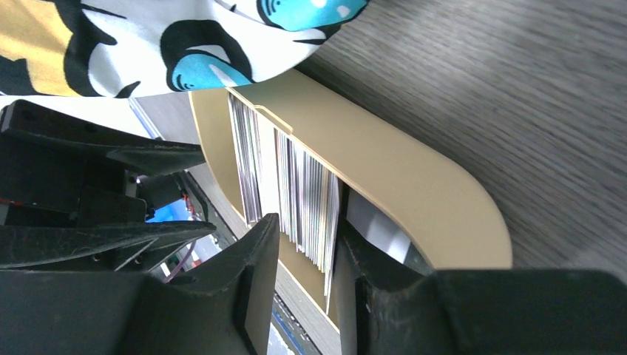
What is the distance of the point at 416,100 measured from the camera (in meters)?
0.121

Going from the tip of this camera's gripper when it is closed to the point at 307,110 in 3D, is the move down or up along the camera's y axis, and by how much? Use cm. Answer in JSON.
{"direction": "up", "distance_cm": 4.7}

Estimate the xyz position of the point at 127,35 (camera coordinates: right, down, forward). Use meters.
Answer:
(-0.055, -0.044, 0.096)

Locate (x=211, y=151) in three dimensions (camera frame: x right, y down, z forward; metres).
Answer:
(-0.068, -0.021, 0.223)

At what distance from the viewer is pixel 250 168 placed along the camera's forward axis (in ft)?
0.588

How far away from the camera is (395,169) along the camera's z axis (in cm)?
10.5

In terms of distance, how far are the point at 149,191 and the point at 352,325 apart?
53.6 cm

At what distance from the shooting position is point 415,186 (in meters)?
0.100

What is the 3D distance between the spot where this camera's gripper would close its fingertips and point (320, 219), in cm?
0.9

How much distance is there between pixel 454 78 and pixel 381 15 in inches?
1.45

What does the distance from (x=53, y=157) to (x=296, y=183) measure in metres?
0.173

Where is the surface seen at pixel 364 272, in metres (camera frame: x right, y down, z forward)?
(0.013, 0.022, 0.078)

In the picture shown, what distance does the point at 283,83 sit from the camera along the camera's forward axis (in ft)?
0.487

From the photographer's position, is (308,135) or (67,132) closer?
(308,135)

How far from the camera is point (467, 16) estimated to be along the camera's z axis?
0.308 feet

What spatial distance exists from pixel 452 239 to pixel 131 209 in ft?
0.788

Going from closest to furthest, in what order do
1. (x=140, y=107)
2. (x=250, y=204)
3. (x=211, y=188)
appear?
1. (x=250, y=204)
2. (x=211, y=188)
3. (x=140, y=107)

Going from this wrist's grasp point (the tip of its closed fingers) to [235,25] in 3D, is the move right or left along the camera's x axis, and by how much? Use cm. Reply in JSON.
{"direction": "left", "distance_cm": 2.1}

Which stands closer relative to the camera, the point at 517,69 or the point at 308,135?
the point at 517,69

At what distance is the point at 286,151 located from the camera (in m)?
0.152

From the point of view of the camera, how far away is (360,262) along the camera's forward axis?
0.282ft

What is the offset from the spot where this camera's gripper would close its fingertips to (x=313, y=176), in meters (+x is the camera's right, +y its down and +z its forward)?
(0.005, -0.020, -0.004)

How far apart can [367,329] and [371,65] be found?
10.4 cm

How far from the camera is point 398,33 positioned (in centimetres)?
11.5

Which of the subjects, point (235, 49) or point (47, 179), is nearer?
point (235, 49)

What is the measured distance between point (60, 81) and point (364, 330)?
0.113 meters

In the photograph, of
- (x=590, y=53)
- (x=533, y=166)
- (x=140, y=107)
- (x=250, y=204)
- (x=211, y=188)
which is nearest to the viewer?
(x=590, y=53)
